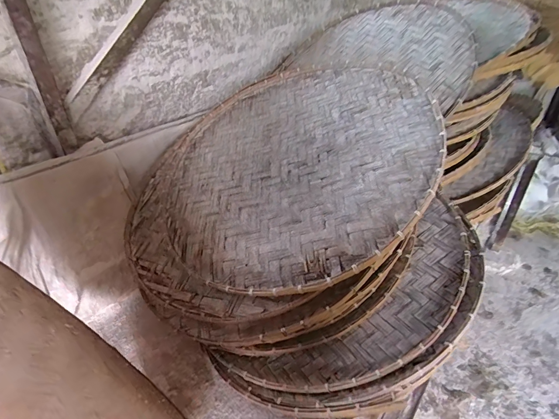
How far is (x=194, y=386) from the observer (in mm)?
777

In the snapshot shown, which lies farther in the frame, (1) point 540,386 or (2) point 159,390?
(1) point 540,386

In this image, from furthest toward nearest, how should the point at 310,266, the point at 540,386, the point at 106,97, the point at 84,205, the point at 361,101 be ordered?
the point at 540,386
the point at 106,97
the point at 84,205
the point at 361,101
the point at 310,266

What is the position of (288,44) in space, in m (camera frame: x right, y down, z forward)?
(0.042, -0.774, 1.593)

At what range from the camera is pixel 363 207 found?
70.4 cm

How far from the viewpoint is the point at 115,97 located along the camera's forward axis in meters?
1.118

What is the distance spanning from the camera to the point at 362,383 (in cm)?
65.3

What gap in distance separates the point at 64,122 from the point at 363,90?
0.825 metres

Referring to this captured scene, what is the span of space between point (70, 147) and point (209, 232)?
1.706ft

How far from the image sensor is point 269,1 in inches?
57.16

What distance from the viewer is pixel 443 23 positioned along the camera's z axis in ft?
3.485

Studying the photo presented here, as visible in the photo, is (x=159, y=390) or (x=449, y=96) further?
(x=449, y=96)

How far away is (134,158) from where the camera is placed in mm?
1090

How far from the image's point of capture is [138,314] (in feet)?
3.176

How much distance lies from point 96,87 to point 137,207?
388mm

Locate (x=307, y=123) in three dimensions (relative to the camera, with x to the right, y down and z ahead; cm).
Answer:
(7.7, -23.8, 93.8)

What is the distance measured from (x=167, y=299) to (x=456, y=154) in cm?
95.8

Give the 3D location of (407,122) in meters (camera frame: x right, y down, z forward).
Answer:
(0.299, -0.203, 0.790)

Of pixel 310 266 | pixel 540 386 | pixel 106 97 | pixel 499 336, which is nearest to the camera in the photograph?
pixel 310 266

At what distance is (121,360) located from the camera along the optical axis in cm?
77.8

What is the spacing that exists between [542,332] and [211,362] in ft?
5.288

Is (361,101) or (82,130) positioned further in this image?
(82,130)

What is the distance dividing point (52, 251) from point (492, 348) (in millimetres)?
1771
